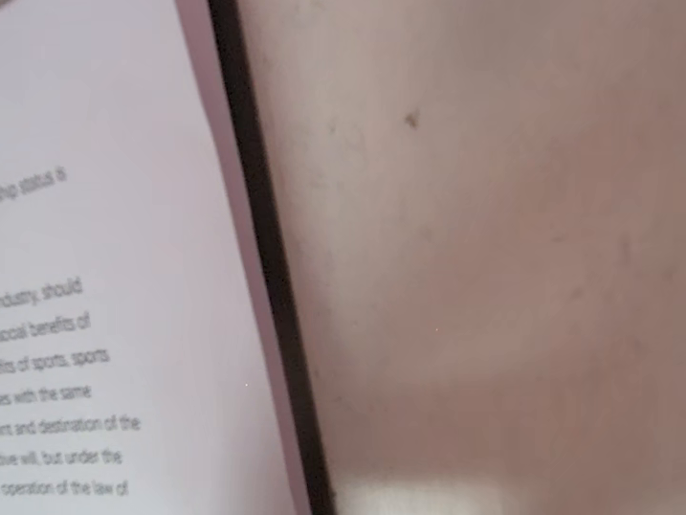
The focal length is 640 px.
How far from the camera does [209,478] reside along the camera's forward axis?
0.109 meters

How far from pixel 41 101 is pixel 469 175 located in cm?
7.3

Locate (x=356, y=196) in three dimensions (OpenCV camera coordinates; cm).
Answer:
(0.2, -0.8, 9.9)

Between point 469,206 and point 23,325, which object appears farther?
point 23,325

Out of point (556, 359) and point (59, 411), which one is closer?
point (556, 359)

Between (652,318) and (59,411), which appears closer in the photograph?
(652,318)

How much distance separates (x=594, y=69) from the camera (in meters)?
0.088

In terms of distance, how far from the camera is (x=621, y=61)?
87mm

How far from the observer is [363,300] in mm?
100

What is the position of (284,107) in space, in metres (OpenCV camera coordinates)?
(-0.009, -0.021, 0.101)

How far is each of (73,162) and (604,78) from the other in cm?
8.3

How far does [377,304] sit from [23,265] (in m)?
0.066

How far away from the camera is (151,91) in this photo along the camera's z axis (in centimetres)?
10.5

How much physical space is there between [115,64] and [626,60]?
7.6cm

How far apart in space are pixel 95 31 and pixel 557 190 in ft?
0.249

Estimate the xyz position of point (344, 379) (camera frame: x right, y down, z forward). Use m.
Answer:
(0.000, 0.019, 0.103)

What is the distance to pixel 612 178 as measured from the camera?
0.088 meters

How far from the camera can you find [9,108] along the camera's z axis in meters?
0.113

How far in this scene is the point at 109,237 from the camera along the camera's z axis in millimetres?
109

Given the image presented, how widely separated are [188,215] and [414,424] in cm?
4.8

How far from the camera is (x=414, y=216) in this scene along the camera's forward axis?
97mm
